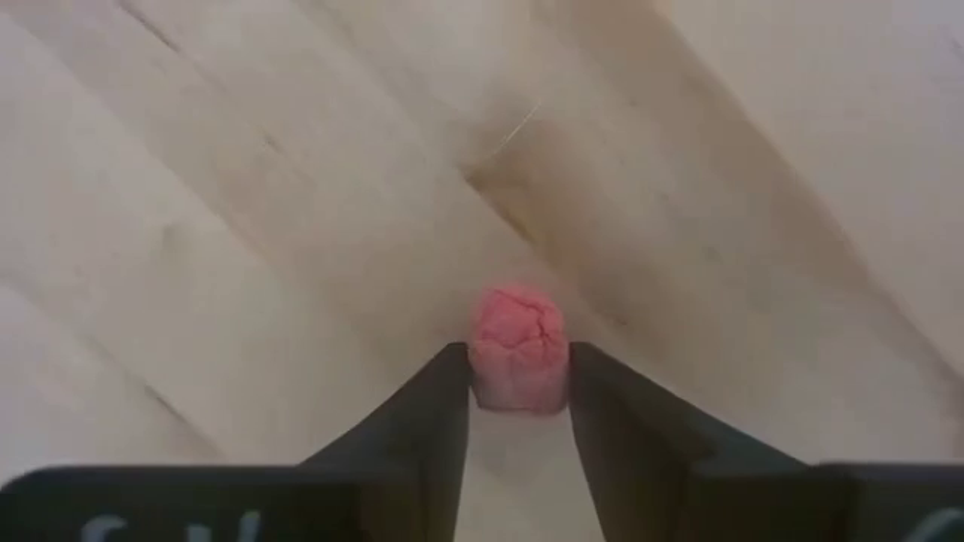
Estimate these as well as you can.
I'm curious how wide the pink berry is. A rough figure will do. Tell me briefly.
The pink berry: about 20 millimetres.

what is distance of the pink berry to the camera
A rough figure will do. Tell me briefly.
Roughly 98 millimetres from the viewpoint.

